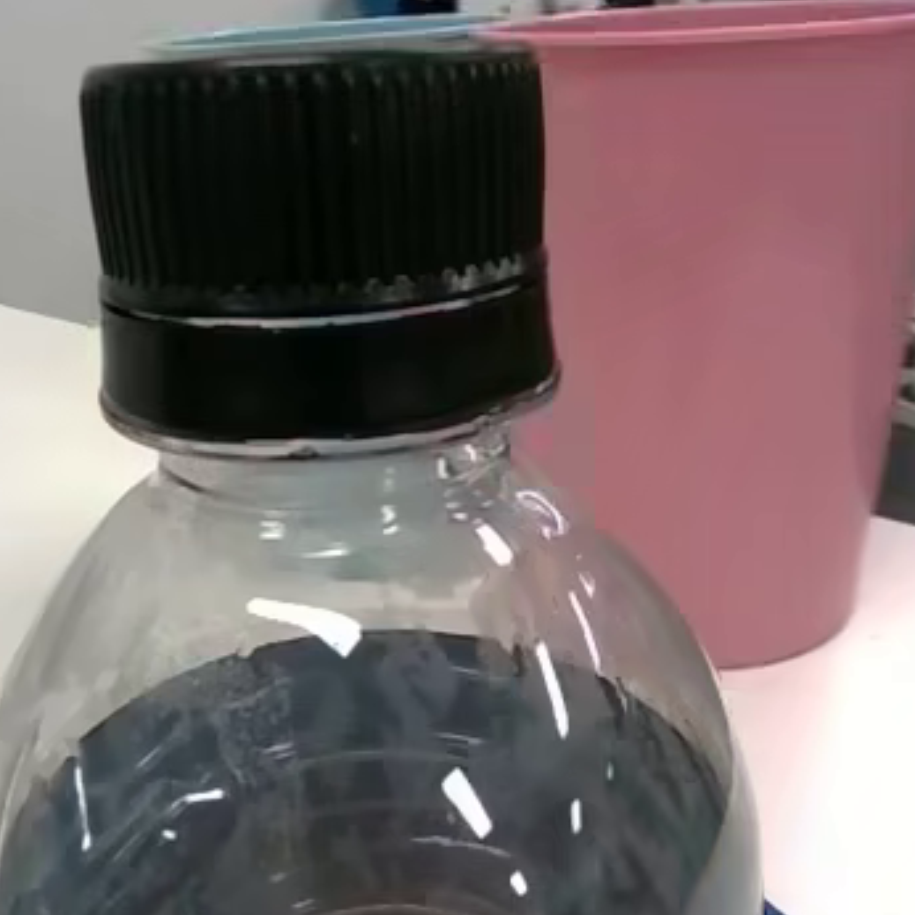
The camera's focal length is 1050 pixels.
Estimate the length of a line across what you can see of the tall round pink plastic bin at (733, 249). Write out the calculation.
Actual span ≈ 26.2 cm
Edges: (737, 5), (761, 663)
Span in the image = √((761 − 737)² + (663 − 5)²) = 658 px
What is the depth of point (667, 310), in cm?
32.9
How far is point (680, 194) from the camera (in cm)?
30.9
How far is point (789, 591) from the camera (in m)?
0.38
